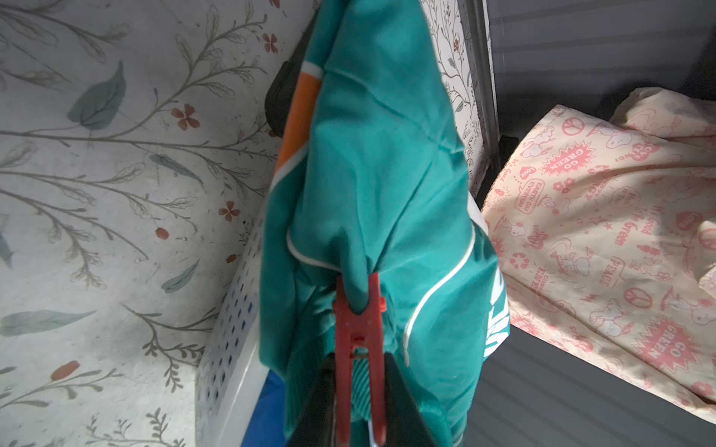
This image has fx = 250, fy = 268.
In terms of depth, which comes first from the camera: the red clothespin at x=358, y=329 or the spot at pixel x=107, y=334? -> The red clothespin at x=358, y=329 sits closer.
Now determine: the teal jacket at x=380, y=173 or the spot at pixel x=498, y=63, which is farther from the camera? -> the spot at pixel x=498, y=63
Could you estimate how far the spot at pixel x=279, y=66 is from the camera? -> Roughly 182 millimeters.
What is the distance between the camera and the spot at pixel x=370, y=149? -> The depth is 85 millimeters.
